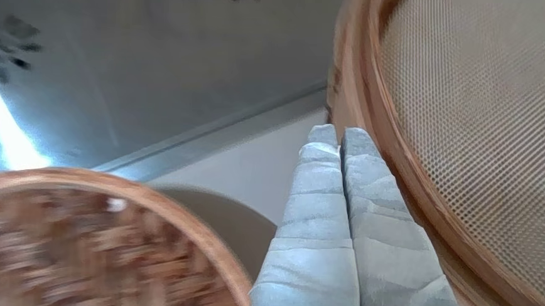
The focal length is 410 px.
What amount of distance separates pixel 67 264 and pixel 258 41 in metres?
0.292

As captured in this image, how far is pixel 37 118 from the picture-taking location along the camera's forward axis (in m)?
0.398

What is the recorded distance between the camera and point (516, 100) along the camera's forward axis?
0.173 metres

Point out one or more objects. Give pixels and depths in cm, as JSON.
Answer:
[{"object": "steel panel", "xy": [118, 49], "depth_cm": 42.9}]

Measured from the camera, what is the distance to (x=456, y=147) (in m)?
0.165

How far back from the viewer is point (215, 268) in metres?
0.230

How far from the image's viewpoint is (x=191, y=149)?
1.228 feet

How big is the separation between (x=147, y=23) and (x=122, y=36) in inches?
1.17

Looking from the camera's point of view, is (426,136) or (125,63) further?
(125,63)

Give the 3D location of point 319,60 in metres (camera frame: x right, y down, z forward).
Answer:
(0.051, -0.099, 0.431)

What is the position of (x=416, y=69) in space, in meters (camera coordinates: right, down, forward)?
(0.065, -0.038, 0.179)

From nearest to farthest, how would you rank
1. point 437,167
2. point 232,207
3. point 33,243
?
point 437,167 < point 33,243 < point 232,207

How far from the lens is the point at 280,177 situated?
372 mm

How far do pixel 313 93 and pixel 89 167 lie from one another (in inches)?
8.71

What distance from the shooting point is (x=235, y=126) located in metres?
0.390

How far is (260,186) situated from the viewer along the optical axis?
36.3cm

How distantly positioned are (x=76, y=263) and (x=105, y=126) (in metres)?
0.187

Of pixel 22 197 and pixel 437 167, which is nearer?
pixel 437 167
